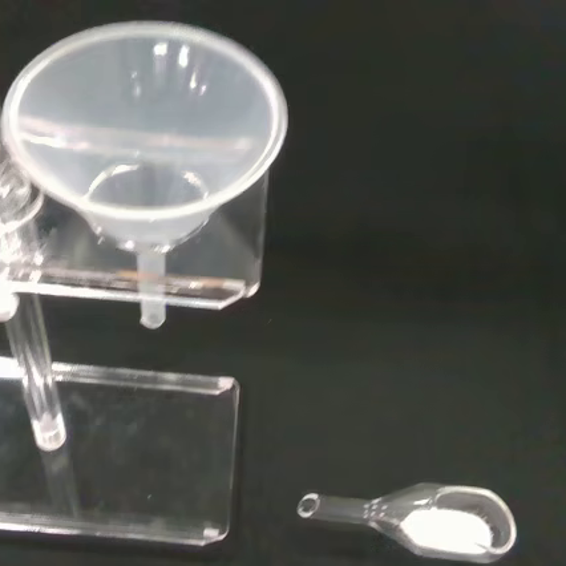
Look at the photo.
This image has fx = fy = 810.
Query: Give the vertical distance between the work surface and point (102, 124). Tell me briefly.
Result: It's 7.9 inches up.
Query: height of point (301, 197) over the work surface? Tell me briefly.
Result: It's 0.0 inches up.
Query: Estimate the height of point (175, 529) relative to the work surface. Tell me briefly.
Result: Its height is 0.0 inches.
